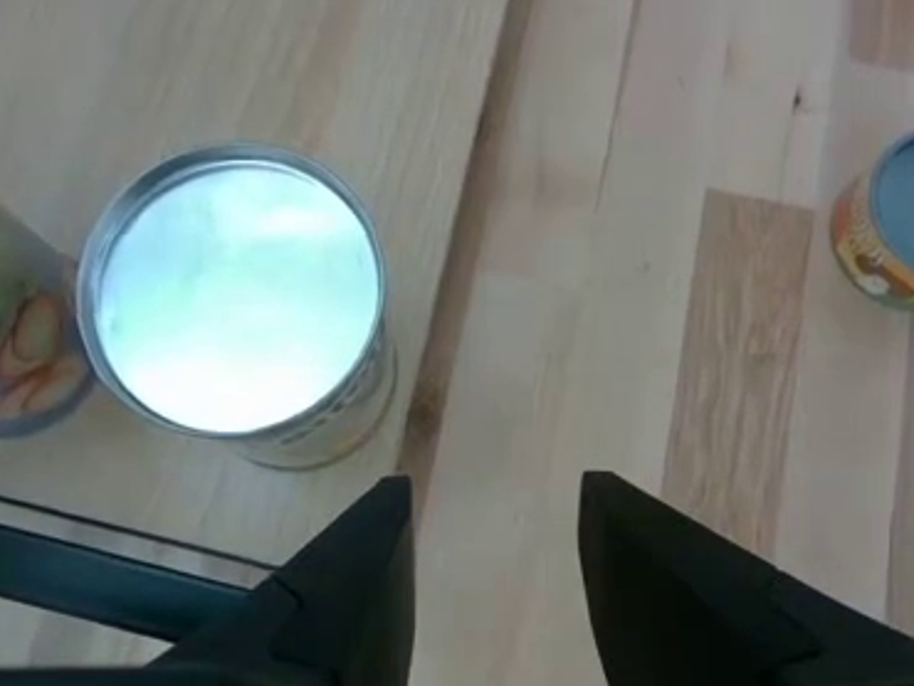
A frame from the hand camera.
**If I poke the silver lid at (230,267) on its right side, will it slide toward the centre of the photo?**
No

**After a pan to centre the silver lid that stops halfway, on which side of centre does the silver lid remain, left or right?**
Left

